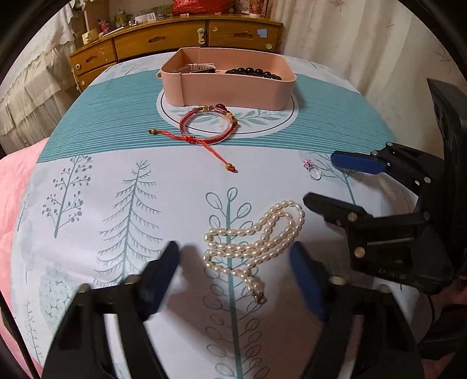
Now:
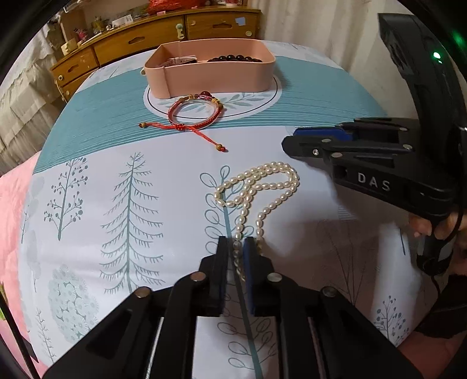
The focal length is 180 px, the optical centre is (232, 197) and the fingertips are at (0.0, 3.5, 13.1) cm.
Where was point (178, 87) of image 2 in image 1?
[193, 95]
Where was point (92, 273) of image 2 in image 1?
[85, 278]
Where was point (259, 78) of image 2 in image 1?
[277, 97]
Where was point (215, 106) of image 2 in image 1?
[229, 121]
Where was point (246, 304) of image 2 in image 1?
[238, 329]
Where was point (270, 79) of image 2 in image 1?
[287, 98]
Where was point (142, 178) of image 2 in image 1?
[146, 189]
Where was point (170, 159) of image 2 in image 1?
[177, 173]
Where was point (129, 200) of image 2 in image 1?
[130, 210]
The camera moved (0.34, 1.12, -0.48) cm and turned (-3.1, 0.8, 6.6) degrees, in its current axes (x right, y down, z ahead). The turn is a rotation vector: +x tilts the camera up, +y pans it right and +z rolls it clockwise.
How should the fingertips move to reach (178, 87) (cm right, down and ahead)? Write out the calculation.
In image 1: (193, 95)
Lens distortion: too large to triangulate
Estimated depth ~ 18.9 cm
Right of the camera ~ -6.9 cm
Down from the camera ~ -14.0 cm
From the fingertips = (right, down, depth) - fingertips = (-6.9, -14.0, 18.9) - (0.0, 3.5, 13.1) = (-6.9, -17.5, 5.8) cm
Between the fingers? no
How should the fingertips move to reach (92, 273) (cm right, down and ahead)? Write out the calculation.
In image 1: (85, 278)
Lens distortion: too large to triangulate
Estimated depth ~ 11.1 cm
Right of the camera ~ -12.3 cm
Down from the camera ~ 6.7 cm
From the fingertips = (right, down, depth) - fingertips = (-12.3, 6.7, 11.1) - (0.0, 3.5, 13.1) = (-12.3, 3.2, -2.0) cm
Between the fingers? no
